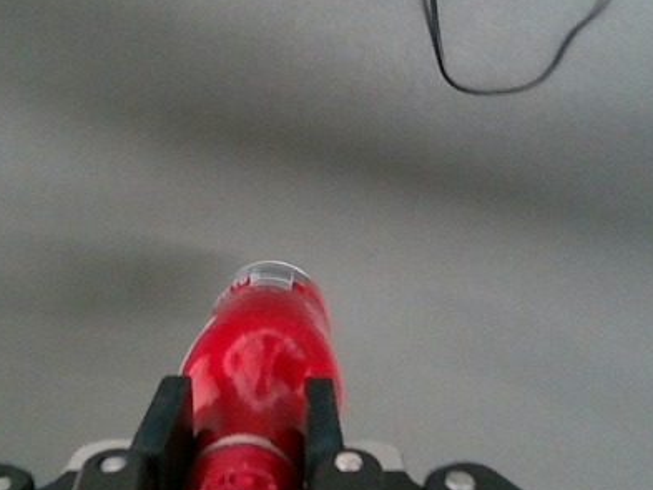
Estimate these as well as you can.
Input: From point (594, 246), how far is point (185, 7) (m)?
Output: Approx. 0.364 m
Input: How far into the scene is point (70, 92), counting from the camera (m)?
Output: Approx. 0.454 m
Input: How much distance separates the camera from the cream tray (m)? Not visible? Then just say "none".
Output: none
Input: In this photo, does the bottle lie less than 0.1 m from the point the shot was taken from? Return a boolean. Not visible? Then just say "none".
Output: False
